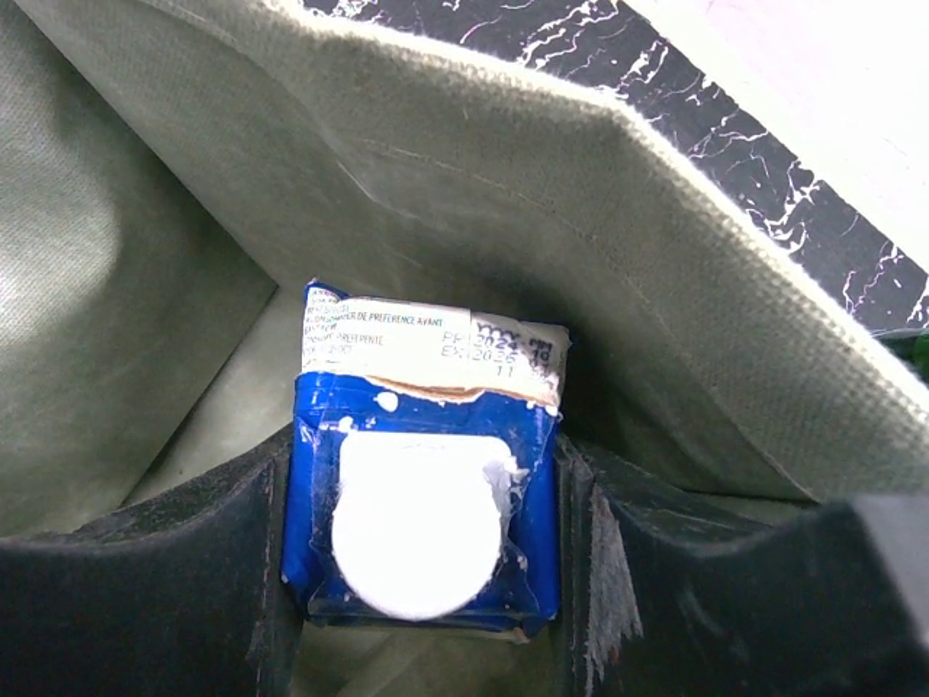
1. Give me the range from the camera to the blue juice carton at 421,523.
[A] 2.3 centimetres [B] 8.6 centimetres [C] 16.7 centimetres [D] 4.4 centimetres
[B]
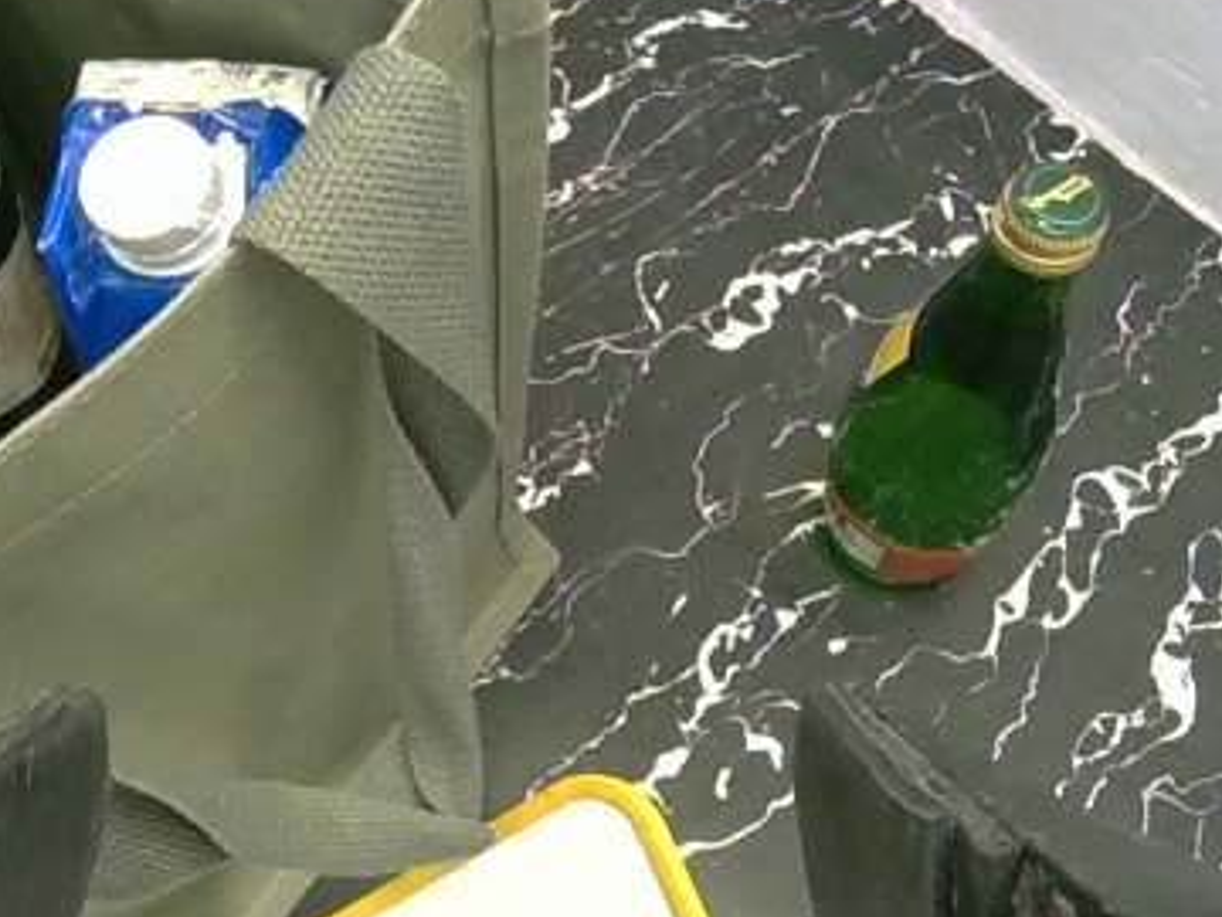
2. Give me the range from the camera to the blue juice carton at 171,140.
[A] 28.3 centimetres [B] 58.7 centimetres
[A]
